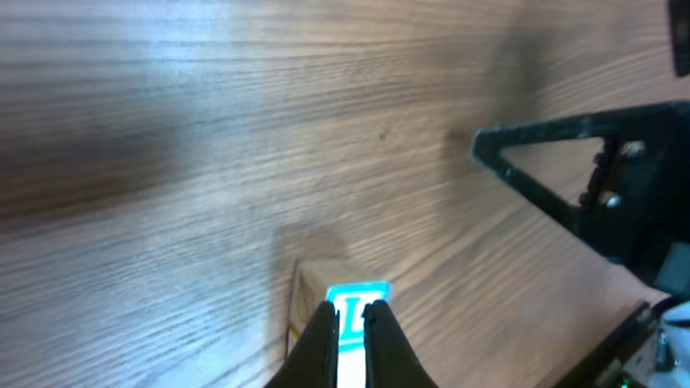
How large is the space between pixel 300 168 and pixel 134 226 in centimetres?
6.9

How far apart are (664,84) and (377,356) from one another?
0.43m

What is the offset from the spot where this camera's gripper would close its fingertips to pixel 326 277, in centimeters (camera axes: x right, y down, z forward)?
(-0.8, 0.2, 5.7)

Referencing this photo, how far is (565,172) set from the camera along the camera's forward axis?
274mm

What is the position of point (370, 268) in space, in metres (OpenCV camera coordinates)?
(0.013, 0.040, 0.190)

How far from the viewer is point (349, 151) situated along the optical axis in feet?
0.56

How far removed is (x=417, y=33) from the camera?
179 mm

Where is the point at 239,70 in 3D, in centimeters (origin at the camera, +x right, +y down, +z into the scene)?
(-4.2, -4.9, 13.8)

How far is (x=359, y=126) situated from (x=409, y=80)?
39 mm

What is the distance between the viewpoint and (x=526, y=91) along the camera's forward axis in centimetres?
23.3

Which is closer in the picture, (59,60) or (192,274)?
(59,60)

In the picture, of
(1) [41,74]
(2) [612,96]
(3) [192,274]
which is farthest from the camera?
(2) [612,96]

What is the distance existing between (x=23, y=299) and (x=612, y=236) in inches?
8.74

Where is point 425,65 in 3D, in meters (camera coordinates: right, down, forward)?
(0.042, -0.069, 0.185)

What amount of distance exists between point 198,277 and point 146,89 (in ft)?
0.25

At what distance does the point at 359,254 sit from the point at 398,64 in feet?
0.33

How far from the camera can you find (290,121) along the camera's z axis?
15.2cm

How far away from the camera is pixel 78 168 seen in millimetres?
117

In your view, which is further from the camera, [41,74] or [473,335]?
[473,335]

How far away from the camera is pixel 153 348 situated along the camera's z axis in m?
0.14

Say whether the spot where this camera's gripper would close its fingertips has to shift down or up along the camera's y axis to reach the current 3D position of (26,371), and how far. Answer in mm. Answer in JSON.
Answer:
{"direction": "down", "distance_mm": 27}

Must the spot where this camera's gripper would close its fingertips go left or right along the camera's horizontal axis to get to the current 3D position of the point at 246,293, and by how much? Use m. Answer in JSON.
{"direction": "left", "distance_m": 0.043}

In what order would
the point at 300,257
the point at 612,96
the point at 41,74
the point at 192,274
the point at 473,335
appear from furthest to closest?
1. the point at 612,96
2. the point at 473,335
3. the point at 300,257
4. the point at 192,274
5. the point at 41,74

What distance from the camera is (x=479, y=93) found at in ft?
0.69

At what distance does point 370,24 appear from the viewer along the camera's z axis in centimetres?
16.4

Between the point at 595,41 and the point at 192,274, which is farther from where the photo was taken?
the point at 595,41

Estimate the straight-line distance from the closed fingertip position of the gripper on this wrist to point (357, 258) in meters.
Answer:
0.09
